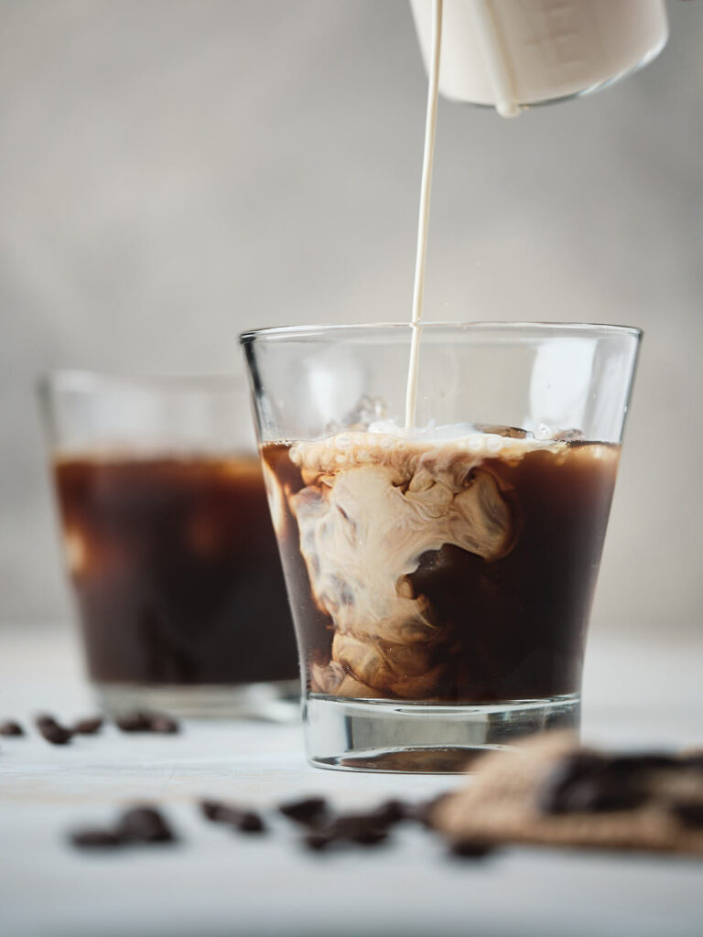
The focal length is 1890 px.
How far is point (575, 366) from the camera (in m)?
0.408
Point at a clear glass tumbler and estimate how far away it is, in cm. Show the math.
Position in the image: (439, 525)
Opposite edges: (417, 770), (459, 323)
Span in pixels = √((459 - 417)² + (770 - 323)²) = 449 px
Real span ≈ 9.6 cm
Distance = focal length × real span / span in pixels = 1890 × 9.6 / 449 = 40.4 cm
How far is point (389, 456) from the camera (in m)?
0.399
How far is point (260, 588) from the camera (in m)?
0.502
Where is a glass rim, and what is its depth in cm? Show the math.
Position in the image: (438, 329)
Opposite edges: (239, 336), (641, 329)
Span in pixels = √((641 - 239)² + (336 - 329)²) = 402 px
Real span ≈ 8.7 cm
Distance = focal length × real span / span in pixels = 1890 × 8.7 / 402 = 40.9 cm
